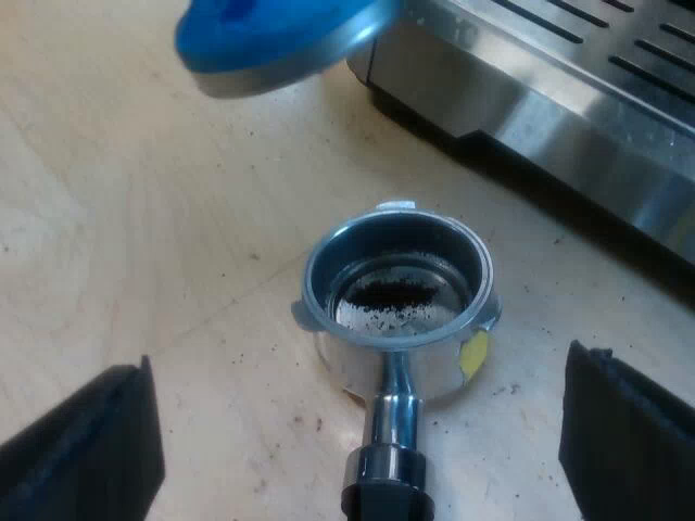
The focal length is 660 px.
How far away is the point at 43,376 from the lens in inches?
9.15

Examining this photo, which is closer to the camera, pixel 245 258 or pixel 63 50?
pixel 245 258

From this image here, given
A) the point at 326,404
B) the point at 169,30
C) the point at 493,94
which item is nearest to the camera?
the point at 326,404

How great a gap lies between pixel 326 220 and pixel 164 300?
71 millimetres

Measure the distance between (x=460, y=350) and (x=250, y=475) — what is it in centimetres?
7.6

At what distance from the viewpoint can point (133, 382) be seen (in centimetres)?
9.5

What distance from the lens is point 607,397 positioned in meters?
0.10

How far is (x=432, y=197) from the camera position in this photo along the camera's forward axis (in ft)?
0.91

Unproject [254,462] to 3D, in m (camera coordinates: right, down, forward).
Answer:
(-0.032, 0.060, 0.208)

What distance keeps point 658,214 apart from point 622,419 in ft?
0.49

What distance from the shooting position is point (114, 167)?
0.980ft

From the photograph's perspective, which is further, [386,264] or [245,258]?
[245,258]

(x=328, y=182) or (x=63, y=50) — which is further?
(x=63, y=50)

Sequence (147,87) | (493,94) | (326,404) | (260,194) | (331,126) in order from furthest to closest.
(147,87)
(331,126)
(260,194)
(493,94)
(326,404)

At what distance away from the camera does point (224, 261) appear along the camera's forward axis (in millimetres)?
261

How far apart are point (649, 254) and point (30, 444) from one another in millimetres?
226

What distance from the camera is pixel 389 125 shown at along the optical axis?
0.31 m

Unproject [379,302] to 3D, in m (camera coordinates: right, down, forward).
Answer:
(0.007, 0.010, 0.221)

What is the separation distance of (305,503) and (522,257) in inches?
4.79

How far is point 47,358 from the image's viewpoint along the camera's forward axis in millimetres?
237

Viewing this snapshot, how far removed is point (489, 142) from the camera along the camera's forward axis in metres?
0.27

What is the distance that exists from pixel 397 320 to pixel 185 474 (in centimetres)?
8.2

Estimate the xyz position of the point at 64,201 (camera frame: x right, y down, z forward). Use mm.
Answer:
(-125, -30, 286)
